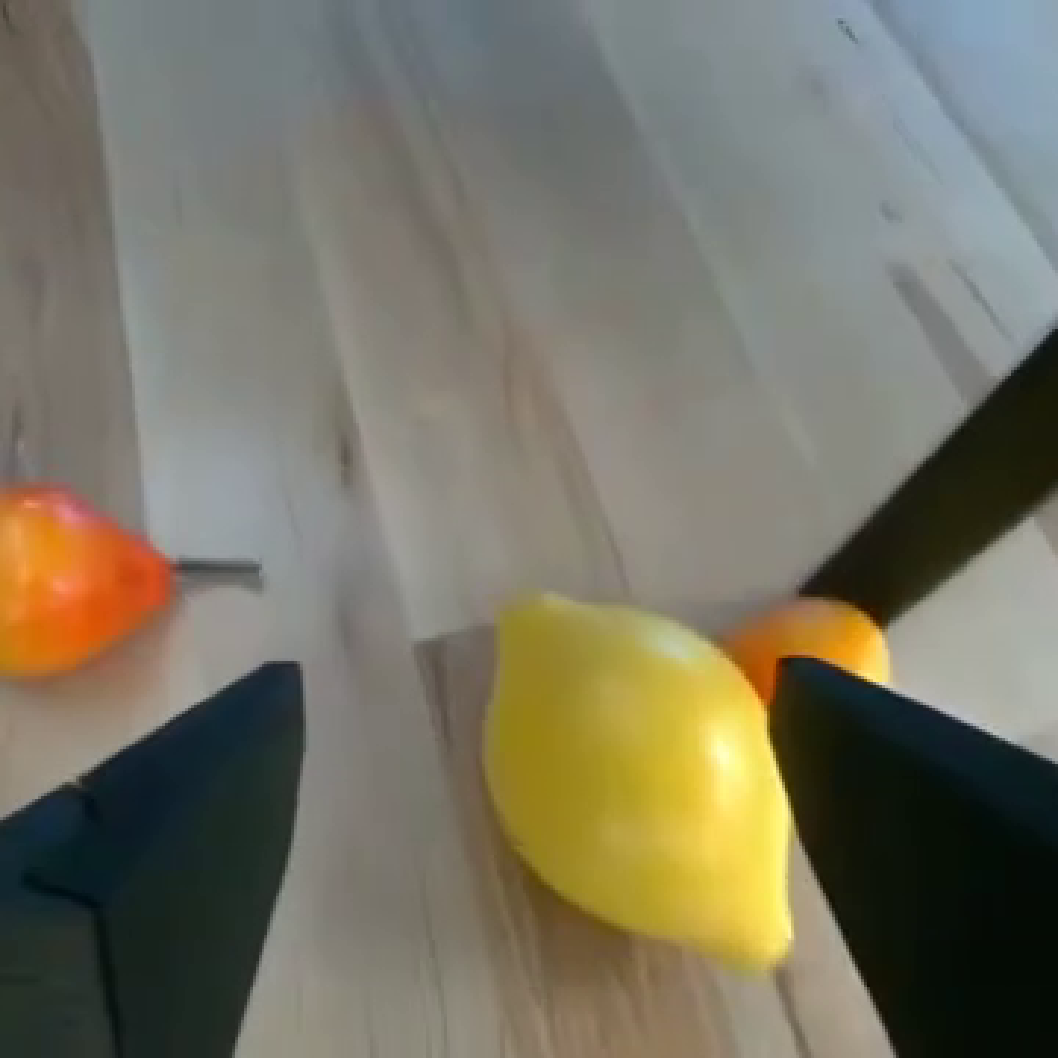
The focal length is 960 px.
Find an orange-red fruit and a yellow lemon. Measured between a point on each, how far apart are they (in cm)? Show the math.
Orange-red fruit: at (51, 577), depth ≈ 15.4 cm
Yellow lemon: at (639, 771), depth ≈ 13.2 cm
Difference across the image ≈ 9.4 cm
Depth difference = 15.4 − 13.2 = 2.2 cm
Straight-line distance = √(difference across the image² + depth difference²) = √(9.4² + 2.2²) = 9.7 cm
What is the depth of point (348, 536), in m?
0.187
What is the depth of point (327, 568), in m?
0.184
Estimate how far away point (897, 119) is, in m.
0.259
